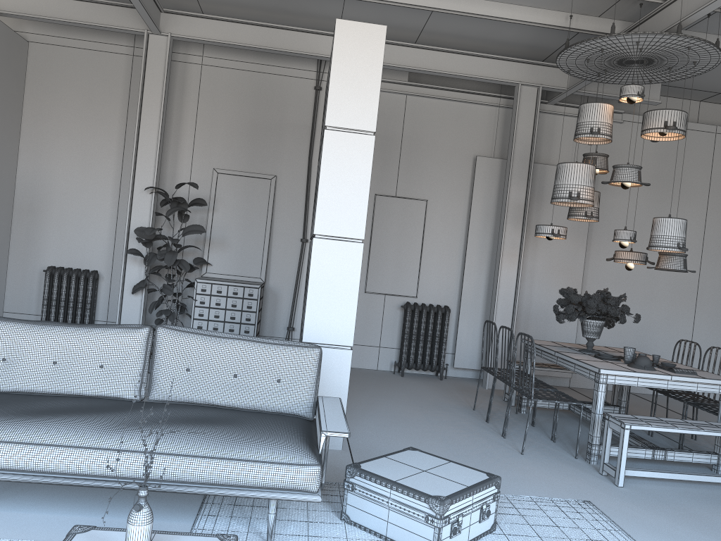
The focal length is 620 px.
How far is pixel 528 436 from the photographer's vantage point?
19.0 feet

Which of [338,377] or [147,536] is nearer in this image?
[147,536]

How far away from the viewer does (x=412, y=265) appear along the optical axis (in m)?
8.45

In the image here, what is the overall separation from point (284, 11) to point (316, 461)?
19.8ft

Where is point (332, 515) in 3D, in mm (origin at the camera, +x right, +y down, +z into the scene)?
(-158, 1394, 3557)

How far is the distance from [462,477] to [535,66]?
5.98 metres

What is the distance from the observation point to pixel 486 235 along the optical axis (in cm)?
836

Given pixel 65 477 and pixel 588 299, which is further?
pixel 588 299

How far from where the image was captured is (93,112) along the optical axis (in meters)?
8.01

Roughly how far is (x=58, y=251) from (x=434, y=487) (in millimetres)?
6516

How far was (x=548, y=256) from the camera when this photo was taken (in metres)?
8.46

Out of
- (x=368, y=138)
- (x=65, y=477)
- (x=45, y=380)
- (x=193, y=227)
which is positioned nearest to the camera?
(x=65, y=477)

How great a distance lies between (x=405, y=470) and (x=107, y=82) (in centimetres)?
671

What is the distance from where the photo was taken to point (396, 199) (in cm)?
840

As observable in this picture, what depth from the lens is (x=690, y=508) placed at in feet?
14.1

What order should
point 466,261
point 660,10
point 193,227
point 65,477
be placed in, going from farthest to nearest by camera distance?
point 466,261
point 193,227
point 660,10
point 65,477

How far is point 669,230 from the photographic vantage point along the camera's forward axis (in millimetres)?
5478

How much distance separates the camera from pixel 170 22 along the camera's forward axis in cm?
746

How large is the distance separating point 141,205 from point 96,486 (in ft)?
16.6

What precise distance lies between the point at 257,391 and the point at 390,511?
1.04 meters

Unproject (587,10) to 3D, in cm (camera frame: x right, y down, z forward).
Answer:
(240, -274, 659)

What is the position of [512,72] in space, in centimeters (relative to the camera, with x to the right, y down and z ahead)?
(192, -250, 786)

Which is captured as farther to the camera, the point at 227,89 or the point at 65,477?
the point at 227,89
